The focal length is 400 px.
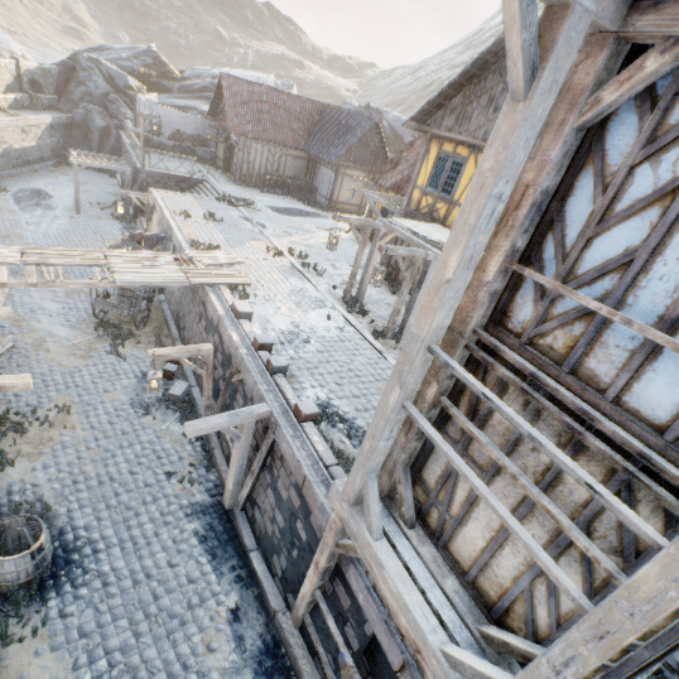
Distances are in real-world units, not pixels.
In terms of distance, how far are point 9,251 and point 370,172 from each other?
2231 centimetres

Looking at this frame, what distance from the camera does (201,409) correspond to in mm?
12159

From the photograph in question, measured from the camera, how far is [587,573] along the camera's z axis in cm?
396

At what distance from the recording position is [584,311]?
156 inches

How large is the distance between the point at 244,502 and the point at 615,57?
9688 millimetres

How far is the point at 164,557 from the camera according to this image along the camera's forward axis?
8380 mm

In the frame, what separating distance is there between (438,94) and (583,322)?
1371 cm

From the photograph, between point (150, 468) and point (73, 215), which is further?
point (73, 215)

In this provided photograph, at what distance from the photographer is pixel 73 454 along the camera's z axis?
9943mm

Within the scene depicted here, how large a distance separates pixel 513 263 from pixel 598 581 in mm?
3197

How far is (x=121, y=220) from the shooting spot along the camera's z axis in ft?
82.3

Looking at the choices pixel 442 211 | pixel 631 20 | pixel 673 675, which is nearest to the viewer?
pixel 631 20

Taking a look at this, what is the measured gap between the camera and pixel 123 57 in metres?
38.5

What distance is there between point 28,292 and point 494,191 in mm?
18365

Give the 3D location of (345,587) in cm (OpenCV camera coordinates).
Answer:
(8, 411, 651)

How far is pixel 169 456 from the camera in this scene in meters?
10.8

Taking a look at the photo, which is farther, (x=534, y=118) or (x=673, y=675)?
(x=673, y=675)

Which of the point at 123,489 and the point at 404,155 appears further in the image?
the point at 404,155

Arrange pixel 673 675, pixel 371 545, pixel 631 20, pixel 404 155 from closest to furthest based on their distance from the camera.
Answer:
pixel 631 20
pixel 371 545
pixel 673 675
pixel 404 155

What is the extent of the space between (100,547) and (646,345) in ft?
33.0

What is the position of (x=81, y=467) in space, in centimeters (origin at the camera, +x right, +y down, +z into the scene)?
(-654, 324, 969)

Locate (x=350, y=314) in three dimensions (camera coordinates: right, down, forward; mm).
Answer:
(321, -821, 13967)

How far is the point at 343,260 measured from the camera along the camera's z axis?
19.3 metres
